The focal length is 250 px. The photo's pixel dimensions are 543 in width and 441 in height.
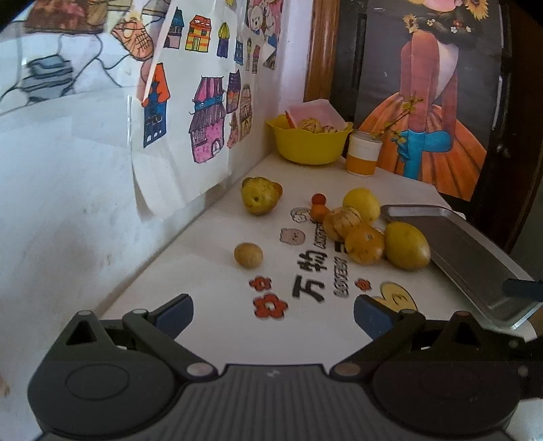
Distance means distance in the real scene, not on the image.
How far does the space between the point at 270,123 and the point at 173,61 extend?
418mm

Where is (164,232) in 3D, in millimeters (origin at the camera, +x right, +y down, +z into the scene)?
(-126, -3, 273)

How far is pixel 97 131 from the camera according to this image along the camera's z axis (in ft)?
0.471

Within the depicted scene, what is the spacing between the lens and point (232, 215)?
0.356m

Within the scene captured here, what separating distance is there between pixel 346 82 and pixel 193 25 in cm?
75.9

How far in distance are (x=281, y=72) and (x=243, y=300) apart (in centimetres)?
65.1

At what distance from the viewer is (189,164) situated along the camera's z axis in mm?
281

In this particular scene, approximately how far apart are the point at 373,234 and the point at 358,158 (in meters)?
0.358

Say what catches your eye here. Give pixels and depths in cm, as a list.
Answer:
- yellow-green pear-like fruit (259,196): 33.2 cm
- white tabletop (204,271): 24.9 cm
- orange round fruit (365,243): 27.0 cm
- yellow bowl (309,146): 54.2 cm
- metal tray (475,258): 31.5 cm
- pale lemon (361,204): 34.1 cm

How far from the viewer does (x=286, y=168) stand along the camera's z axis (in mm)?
570

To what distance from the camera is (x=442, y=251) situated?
0.327 m

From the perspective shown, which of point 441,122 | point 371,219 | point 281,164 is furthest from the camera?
point 441,122

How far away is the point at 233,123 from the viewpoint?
0.352m

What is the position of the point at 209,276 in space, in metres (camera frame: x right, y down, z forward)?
(-0.064, 0.042, 0.244)

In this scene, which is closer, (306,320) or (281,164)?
(306,320)

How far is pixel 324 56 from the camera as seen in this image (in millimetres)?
568

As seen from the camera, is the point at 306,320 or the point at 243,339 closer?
the point at 243,339

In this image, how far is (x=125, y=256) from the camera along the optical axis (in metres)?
0.211
